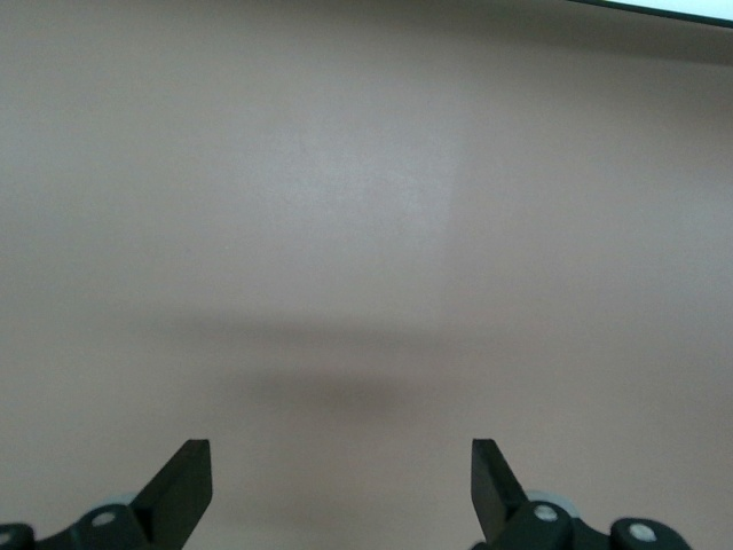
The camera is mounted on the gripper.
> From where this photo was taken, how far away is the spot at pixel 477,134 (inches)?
22.2 in
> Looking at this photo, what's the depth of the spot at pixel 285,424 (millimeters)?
573 mm
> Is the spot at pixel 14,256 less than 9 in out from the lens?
No
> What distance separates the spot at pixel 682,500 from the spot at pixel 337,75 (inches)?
29.3 in
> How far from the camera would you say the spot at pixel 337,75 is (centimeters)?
54.6 cm
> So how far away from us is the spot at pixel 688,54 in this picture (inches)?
22.6 in
